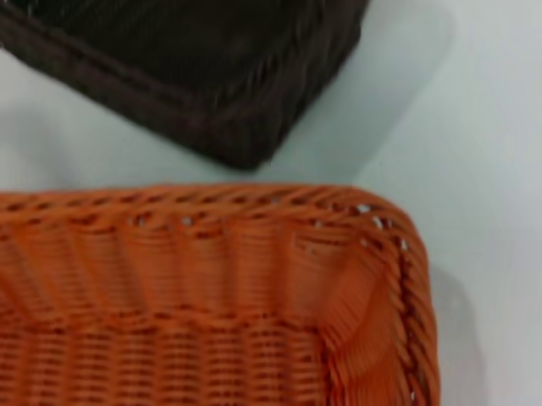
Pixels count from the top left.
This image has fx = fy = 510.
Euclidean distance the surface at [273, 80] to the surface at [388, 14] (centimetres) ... 16.7
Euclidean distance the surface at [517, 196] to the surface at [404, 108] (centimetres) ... 8.7
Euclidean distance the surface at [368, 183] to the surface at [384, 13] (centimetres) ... 14.2
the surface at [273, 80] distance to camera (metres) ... 0.247
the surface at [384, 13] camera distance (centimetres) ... 37.2
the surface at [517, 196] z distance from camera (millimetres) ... 306
